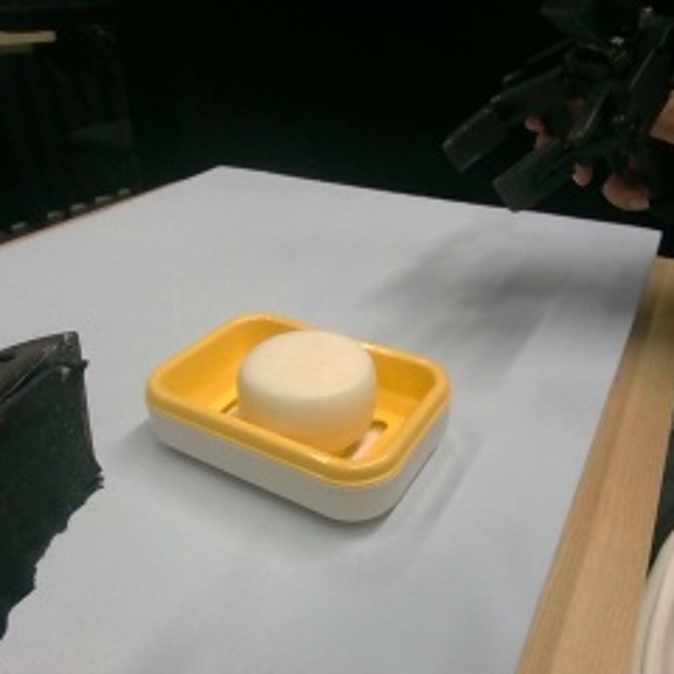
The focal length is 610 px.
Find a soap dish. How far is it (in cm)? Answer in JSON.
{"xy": [349, 487], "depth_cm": 23.9}
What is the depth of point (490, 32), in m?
0.812
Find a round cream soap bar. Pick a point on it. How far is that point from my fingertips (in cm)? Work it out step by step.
Where the fingertips would meet: pixel (383, 377), depth ≈ 11.4 cm
Round cream soap bar: pixel (307, 372), depth ≈ 27.2 cm
Ahead = object depth - fingertip depth = 27.2 - 11.4 = 15.8 cm
Right of the fingertips ≈ -2.0 cm
Down from the fingertips ≈ 0.8 cm
Straight-line distance = √(ahead² + right² + down²) = √(15.8² + (-2.0)² + 0.8²) = 15.9 cm
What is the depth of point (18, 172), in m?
2.246
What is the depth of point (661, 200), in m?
0.399
